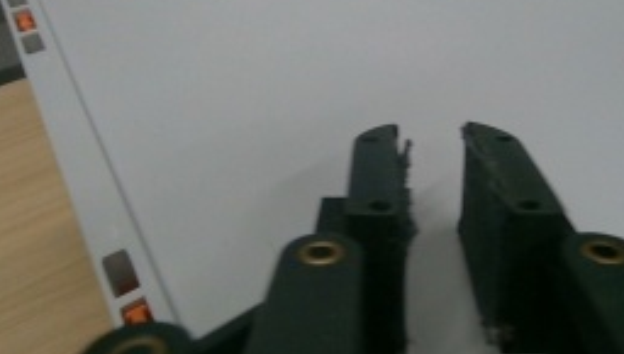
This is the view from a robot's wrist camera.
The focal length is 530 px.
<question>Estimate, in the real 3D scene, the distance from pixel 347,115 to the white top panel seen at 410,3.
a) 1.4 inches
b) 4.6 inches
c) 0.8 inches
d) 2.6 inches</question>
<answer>d) 2.6 inches</answer>
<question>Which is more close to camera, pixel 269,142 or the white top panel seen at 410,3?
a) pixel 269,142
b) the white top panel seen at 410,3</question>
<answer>a) pixel 269,142</answer>
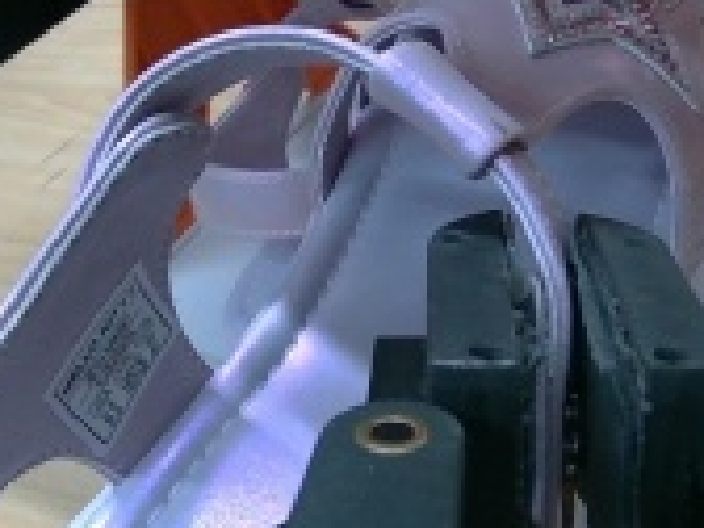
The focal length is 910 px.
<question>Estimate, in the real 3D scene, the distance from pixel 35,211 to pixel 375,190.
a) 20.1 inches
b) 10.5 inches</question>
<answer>b) 10.5 inches</answer>
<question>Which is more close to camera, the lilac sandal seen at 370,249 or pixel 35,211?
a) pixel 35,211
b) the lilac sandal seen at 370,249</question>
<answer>b) the lilac sandal seen at 370,249</answer>
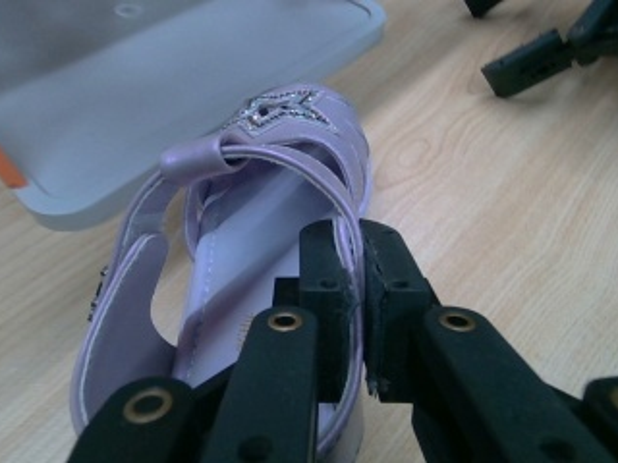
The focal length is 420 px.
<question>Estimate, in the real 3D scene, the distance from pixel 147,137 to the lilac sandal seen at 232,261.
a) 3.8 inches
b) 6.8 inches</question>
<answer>a) 3.8 inches</answer>
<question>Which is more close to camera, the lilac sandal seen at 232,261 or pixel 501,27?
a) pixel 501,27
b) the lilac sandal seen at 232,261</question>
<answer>b) the lilac sandal seen at 232,261</answer>
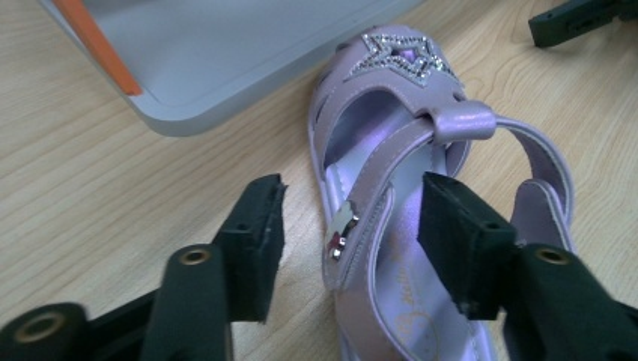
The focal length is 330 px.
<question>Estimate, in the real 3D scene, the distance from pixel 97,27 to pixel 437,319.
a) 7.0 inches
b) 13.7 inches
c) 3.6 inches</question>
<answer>a) 7.0 inches</answer>
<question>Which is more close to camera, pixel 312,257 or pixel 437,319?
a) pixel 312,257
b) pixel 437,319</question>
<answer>b) pixel 437,319</answer>
